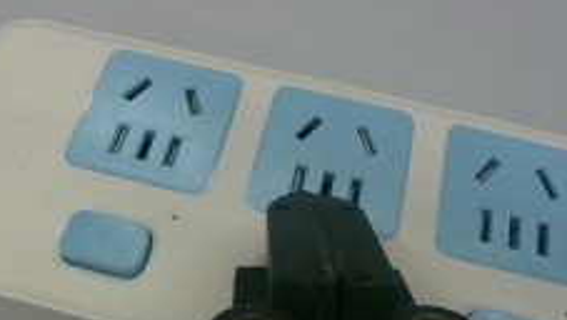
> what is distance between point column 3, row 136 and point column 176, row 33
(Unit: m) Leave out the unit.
0.07
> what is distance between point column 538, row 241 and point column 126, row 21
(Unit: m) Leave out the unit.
0.14
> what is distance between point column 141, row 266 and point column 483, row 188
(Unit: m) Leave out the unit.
0.08
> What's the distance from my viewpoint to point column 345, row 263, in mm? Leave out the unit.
79
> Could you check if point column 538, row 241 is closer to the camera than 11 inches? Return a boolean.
true
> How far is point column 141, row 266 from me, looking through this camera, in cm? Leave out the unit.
11
